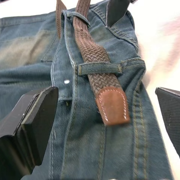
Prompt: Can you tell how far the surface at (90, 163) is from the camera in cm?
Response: 13.3 centimeters

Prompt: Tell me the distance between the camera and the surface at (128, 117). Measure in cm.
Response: 13.4 centimeters

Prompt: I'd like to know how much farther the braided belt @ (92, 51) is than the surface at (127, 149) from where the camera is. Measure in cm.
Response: 4.2 centimeters

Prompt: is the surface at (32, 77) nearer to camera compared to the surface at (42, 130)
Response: nope

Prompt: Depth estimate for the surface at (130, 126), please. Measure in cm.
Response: 14.3 centimeters

